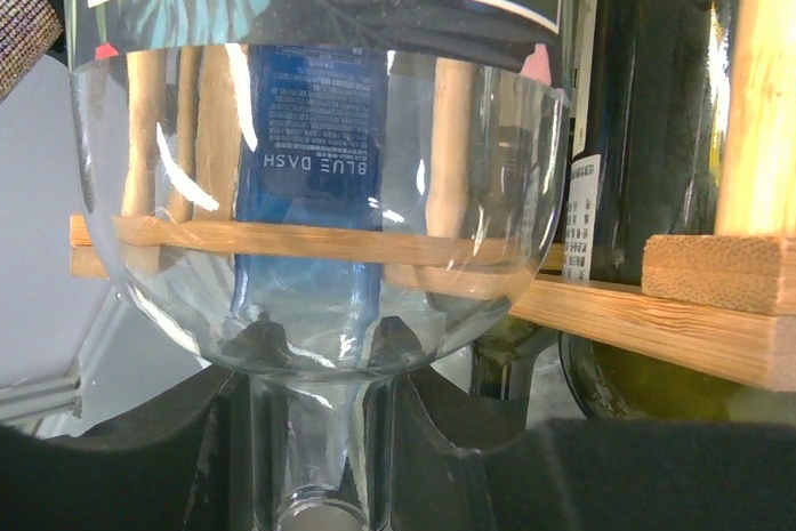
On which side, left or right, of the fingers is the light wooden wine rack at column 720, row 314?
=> Right, that's it.
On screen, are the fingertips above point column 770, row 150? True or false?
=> False.
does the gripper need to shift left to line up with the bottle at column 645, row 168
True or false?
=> False.
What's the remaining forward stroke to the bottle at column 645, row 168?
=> Close to 0.8 centimetres.
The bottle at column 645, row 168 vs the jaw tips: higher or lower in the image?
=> In the image, the bottle at column 645, row 168 appears higher than the jaw tips.
